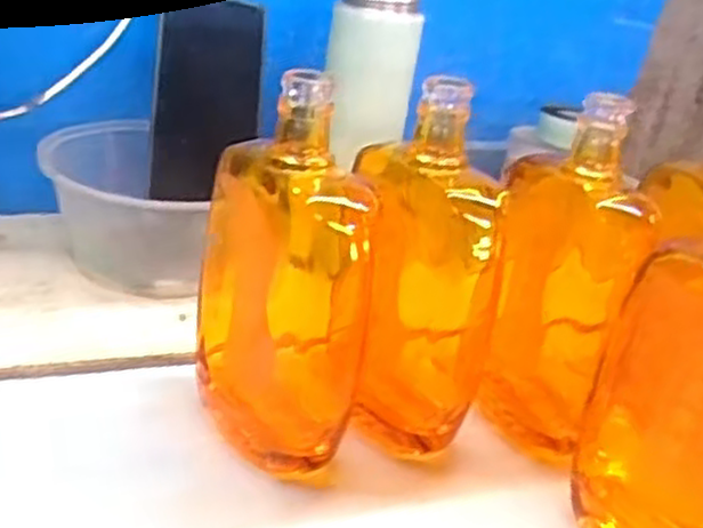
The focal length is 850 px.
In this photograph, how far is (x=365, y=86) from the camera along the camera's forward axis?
600mm

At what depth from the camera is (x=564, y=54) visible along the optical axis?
806 millimetres

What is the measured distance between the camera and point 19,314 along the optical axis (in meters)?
0.521

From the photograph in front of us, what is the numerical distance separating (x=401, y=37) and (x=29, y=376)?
0.327m

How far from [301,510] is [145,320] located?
0.559ft

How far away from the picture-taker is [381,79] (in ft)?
1.962

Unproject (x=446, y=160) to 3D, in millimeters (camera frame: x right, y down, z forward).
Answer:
(49, -53, 438)

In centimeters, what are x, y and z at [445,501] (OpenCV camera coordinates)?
(5.1, 12.7, 46.0)

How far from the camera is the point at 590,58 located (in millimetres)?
807

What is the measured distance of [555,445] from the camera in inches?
19.33

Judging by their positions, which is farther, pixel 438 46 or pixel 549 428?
pixel 438 46

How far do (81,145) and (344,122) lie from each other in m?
0.187

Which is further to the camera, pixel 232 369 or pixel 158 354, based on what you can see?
pixel 158 354

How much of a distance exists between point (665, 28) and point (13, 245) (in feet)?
2.138

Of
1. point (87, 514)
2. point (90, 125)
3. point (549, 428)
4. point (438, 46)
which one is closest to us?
point (87, 514)

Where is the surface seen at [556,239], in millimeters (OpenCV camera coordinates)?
(112, -13, 471)

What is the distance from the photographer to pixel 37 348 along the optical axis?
0.498 m

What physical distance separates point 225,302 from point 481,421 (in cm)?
16.7

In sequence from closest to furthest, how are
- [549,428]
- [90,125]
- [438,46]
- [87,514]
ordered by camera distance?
[87,514]
[549,428]
[90,125]
[438,46]

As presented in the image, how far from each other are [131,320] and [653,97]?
24.58 inches

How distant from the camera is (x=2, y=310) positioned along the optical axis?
1.715ft

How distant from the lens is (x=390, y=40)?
0.587 m

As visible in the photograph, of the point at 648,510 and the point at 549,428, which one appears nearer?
the point at 648,510
